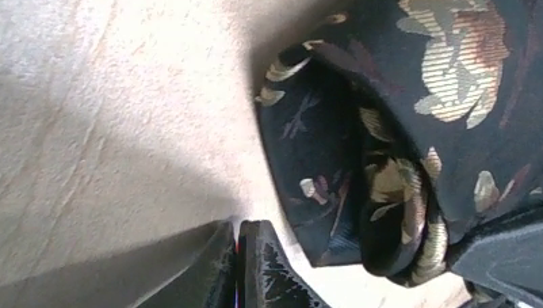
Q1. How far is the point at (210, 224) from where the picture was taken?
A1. I'd estimate 14.7 centimeters.

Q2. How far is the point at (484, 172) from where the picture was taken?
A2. I'd estimate 13.3 centimeters.

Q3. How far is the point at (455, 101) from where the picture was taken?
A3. I'd estimate 11.8 centimeters.

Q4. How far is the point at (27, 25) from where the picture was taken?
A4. I'd estimate 8.8 centimeters.

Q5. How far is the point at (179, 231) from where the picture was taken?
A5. I'd estimate 13.8 centimeters.

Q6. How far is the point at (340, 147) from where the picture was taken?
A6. I'd estimate 15.7 centimeters.

